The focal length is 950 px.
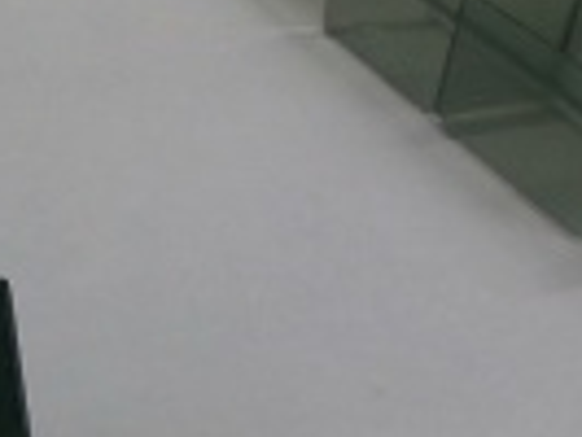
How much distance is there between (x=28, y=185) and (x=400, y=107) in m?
0.113

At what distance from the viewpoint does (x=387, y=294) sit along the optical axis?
0.211 m

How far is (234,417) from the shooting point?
0.175 metres

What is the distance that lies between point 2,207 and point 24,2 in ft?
0.349

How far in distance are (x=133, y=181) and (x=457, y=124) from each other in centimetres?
9.4

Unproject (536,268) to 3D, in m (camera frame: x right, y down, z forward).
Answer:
(0.060, 0.012, 0.227)

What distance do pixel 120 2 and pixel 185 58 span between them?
0.132ft

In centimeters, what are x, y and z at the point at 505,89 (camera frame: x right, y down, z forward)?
(5.7, -3.4, 25.0)

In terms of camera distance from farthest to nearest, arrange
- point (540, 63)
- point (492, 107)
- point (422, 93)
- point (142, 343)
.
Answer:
point (422, 93), point (492, 107), point (540, 63), point (142, 343)

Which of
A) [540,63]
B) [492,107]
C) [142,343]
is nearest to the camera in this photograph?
[142,343]

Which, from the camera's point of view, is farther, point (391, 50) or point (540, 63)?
point (391, 50)

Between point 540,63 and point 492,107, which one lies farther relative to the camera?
point 492,107

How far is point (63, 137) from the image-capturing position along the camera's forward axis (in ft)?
0.799

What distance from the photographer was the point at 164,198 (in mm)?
228

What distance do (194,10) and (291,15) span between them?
32 millimetres

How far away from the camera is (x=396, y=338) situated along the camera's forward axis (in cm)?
19.9

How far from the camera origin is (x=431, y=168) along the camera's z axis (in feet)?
0.846

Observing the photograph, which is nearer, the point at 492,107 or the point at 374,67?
the point at 492,107

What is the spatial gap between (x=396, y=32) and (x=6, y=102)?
0.364 feet

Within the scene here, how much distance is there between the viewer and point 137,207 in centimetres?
22.4

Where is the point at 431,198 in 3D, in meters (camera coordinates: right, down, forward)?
(0.037, -0.005, 0.246)

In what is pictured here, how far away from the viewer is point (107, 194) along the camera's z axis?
0.227 m

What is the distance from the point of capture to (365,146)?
26.3 cm
